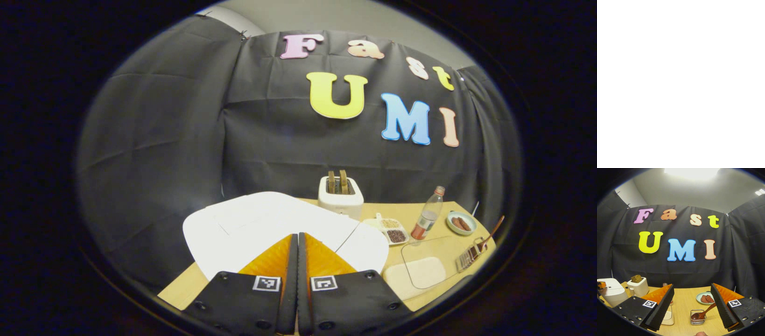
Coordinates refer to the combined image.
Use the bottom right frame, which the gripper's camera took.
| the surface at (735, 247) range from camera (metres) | 0.833 |
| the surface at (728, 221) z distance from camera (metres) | 1.032 |
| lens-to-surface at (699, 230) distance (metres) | 1.008 |
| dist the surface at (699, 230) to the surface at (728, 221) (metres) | 0.622 |
